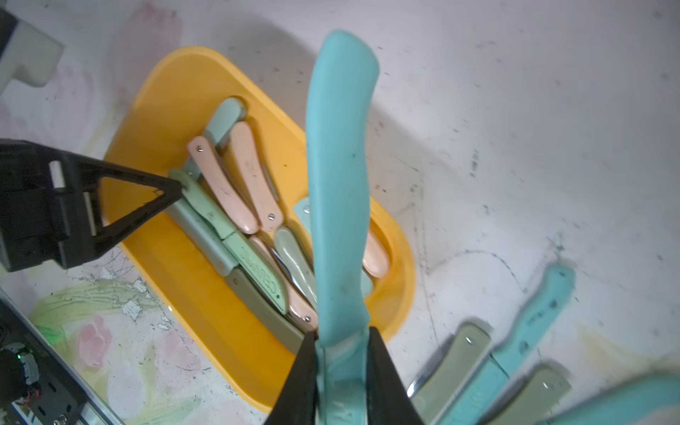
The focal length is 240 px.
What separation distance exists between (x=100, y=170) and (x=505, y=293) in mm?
304

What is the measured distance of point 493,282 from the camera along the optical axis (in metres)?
0.19

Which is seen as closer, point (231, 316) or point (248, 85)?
point (248, 85)

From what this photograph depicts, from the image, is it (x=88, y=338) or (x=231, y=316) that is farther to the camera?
(x=88, y=338)

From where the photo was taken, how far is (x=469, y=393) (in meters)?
0.19

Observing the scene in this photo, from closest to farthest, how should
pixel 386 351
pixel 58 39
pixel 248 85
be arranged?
pixel 386 351, pixel 248 85, pixel 58 39

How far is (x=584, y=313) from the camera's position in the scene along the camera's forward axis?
17.7 centimetres

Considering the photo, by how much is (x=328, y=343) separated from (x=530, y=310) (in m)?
0.18

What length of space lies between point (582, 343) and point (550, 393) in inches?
1.68

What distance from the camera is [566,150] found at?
0.17 metres

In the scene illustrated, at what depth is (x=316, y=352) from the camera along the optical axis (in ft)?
0.27

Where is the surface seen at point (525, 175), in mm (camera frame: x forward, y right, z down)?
(182, 144, -24)

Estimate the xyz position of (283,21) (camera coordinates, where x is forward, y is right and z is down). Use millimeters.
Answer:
(220, -49, -162)

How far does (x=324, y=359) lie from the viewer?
0.08 meters

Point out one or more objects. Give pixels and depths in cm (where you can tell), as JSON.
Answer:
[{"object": "teal fruit knife", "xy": [339, 176]}, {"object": "mint-green knife", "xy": [256, 268], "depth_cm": 21.7}]

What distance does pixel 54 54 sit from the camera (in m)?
0.29

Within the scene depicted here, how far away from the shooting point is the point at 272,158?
0.23m

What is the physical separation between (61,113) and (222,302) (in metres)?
0.31
